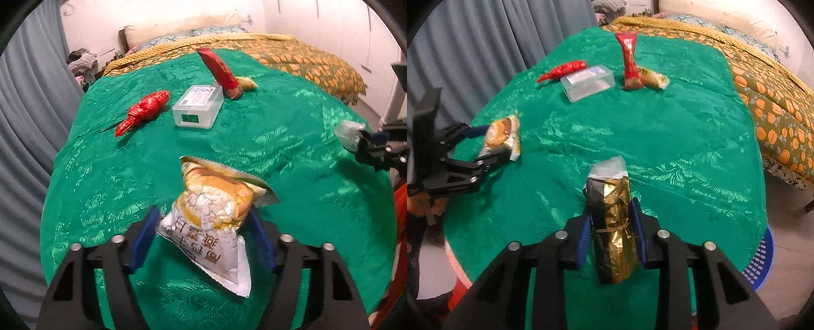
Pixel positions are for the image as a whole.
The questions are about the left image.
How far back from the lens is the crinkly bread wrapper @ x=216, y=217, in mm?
91mm
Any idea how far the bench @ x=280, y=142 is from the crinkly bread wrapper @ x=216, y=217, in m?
0.145m
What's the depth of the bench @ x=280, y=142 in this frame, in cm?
18.3cm
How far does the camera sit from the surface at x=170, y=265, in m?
0.114m
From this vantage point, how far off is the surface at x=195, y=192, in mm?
102mm
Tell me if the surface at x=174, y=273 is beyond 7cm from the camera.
Yep
